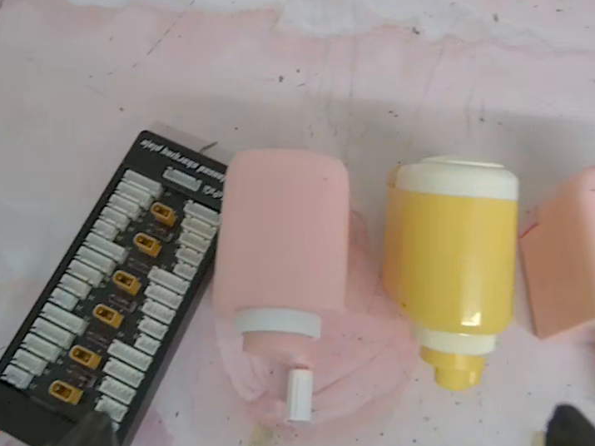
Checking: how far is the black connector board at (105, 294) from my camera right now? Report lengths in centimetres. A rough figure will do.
29
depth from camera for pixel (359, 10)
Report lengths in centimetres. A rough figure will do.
36
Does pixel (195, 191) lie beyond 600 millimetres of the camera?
no
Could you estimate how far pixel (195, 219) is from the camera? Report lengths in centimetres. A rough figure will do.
30
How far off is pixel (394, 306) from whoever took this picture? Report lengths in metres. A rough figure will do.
0.30
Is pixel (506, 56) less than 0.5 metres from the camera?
yes
